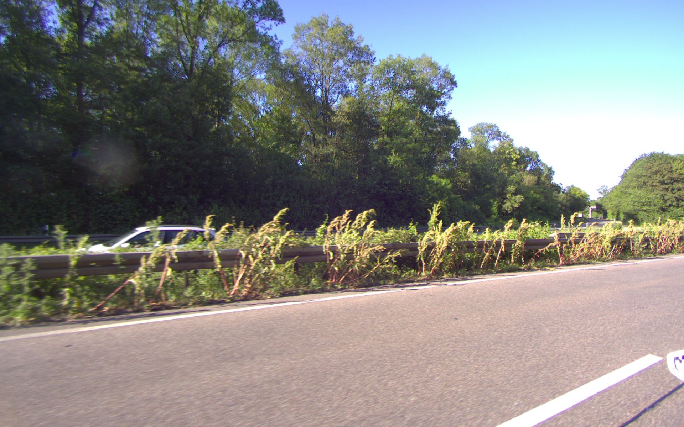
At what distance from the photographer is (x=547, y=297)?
5.76 metres

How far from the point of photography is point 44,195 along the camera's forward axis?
19.9 meters

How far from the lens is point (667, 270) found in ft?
28.4

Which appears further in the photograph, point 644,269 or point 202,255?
point 644,269

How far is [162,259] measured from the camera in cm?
526

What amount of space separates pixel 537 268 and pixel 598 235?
4220mm

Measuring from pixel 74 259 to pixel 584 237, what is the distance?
43.3 feet

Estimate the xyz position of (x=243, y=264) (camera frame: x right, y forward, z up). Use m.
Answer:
(-1.95, 6.74, -0.89)

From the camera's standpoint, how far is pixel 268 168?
1192 inches

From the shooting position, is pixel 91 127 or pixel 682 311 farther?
pixel 91 127

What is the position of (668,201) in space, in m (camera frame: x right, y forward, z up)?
(73.63, 79.79, 3.07)

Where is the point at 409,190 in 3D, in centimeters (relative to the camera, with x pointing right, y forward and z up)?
(713, 3829, 274)

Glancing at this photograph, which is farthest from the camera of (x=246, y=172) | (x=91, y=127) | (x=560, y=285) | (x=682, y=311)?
(x=246, y=172)

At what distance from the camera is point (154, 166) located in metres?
23.1

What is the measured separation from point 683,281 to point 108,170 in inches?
1054

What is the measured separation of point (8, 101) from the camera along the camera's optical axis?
65.4ft

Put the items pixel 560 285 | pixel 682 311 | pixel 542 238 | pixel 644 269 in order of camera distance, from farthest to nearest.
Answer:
pixel 542 238 > pixel 644 269 > pixel 560 285 > pixel 682 311

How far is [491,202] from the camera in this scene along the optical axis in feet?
191

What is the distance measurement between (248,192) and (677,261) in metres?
25.5

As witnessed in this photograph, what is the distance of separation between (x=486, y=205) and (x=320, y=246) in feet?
192

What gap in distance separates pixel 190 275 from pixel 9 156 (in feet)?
78.2

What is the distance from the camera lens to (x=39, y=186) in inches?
821

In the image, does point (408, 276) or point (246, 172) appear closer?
point (408, 276)
